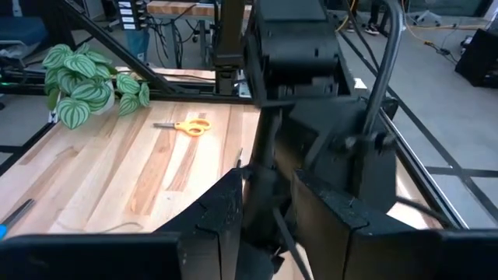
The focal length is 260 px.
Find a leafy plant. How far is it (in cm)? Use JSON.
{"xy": [80, 70], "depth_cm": 49.6}
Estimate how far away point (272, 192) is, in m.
0.219
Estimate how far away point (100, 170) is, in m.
0.453
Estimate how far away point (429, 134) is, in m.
2.080
